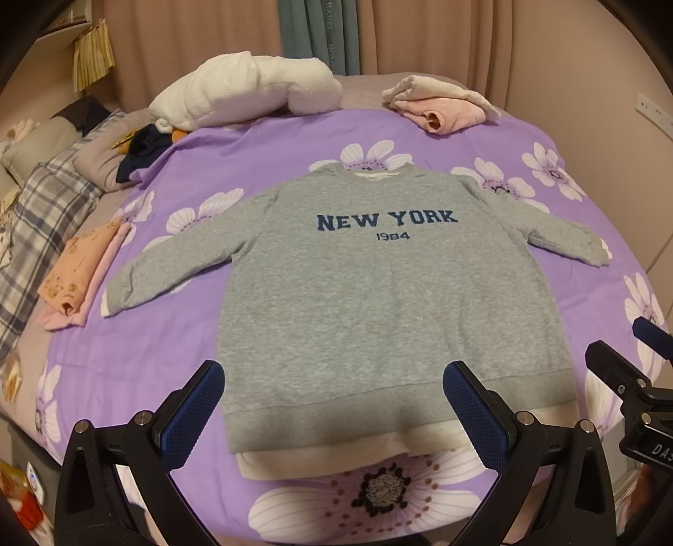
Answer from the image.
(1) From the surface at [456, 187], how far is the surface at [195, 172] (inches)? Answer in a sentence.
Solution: It's about 22.2 in.
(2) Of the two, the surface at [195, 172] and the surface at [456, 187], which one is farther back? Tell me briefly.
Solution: The surface at [195, 172], by depth.
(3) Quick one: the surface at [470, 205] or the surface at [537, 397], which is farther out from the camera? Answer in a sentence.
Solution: The surface at [470, 205] is the farther one.
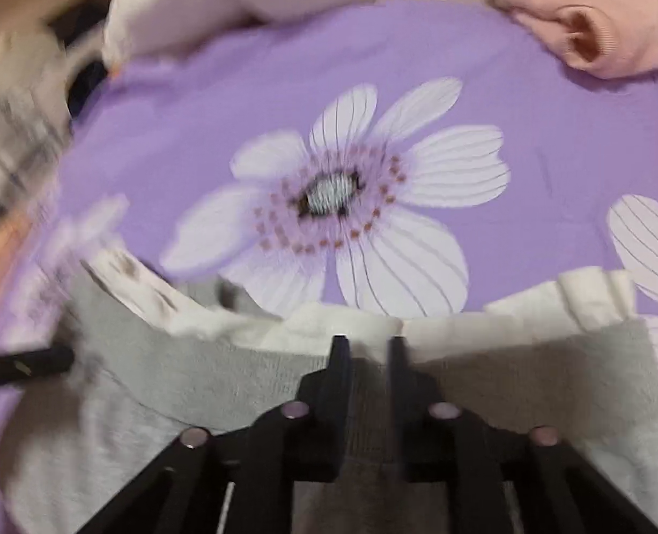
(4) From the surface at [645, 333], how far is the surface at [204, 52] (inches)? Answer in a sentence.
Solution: It's about 19.5 in.
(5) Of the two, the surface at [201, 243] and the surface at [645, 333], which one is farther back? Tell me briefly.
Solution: The surface at [201, 243], by depth.
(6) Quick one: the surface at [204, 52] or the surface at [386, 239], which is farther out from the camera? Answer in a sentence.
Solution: The surface at [204, 52] is the farther one.
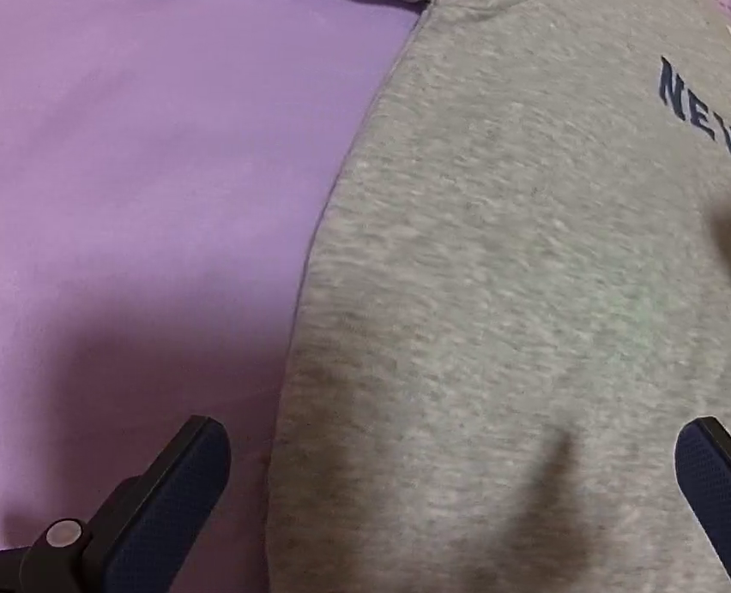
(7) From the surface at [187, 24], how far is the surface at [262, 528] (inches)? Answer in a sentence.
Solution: It's about 6.2 in.
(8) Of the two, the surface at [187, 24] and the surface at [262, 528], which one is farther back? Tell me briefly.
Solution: The surface at [187, 24], by depth.
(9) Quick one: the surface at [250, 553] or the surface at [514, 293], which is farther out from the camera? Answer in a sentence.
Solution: The surface at [514, 293] is the farther one.
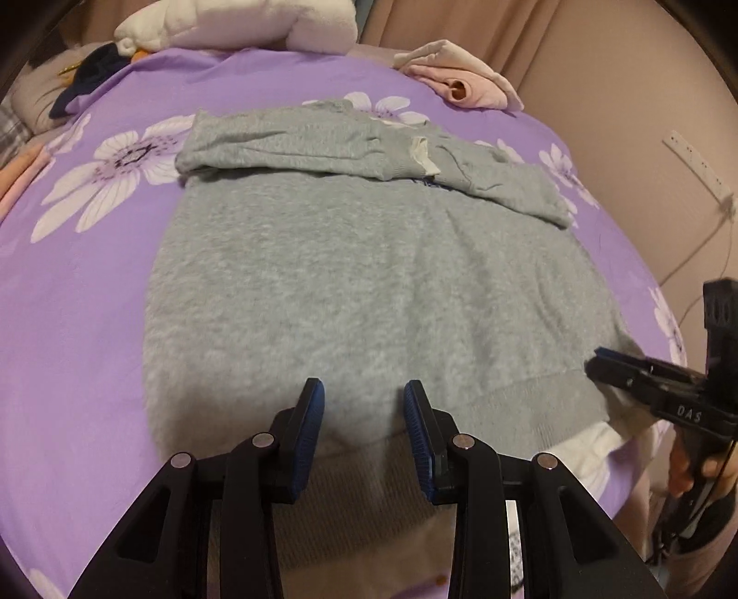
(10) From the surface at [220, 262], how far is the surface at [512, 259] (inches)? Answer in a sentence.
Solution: It's about 8.3 in.
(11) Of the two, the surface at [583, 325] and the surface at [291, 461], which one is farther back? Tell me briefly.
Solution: The surface at [583, 325], by depth.
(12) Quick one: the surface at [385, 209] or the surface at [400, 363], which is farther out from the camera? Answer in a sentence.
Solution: The surface at [385, 209] is the farther one.
